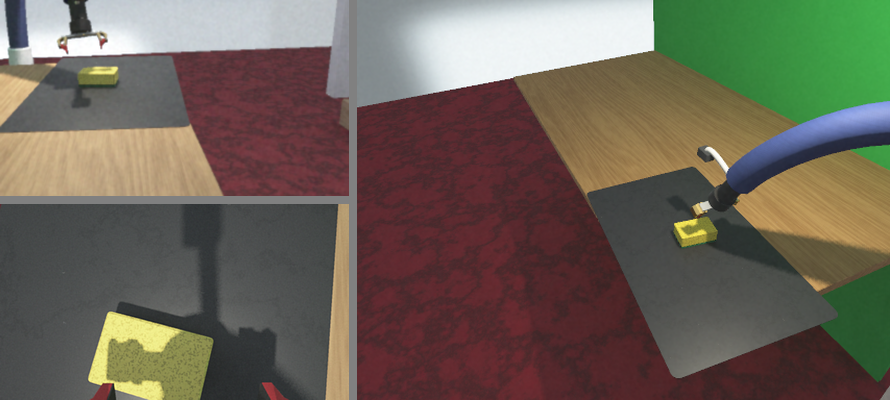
(1) how far is it the sponge at x=150, y=359 to the point at x=234, y=347
Tell me briefly.
Solution: Best guess: 91 millimetres.
(2) From where the camera is, is the sponge at x=150, y=359 the more distant one compared to the point at x=327, y=268? Write 1 for yes and 0 for no.
Solution: 0
(3) Could you check which is nearer to the camera, the point at x=52, y=289 or the point at x=208, y=348? Tell me briefly.
Solution: Should be the point at x=208, y=348.
(4) What's the camera depth reading for the point at x=131, y=335? Tell me briefly.
Solution: 191 millimetres.
(5) Is the point at x=234, y=347 or is the point at x=170, y=385 the farther one from the camera? Tell me briefly.
Solution: The point at x=234, y=347 sits farther back.
(6) the depth at the point at x=304, y=273? Tell me briefly.
Solution: It's roughly 227 millimetres from the lens.
(7) Quick check: how far is the point at x=304, y=273 from the point at x=327, y=268? Tell me briefly.
Solution: ~24 millimetres
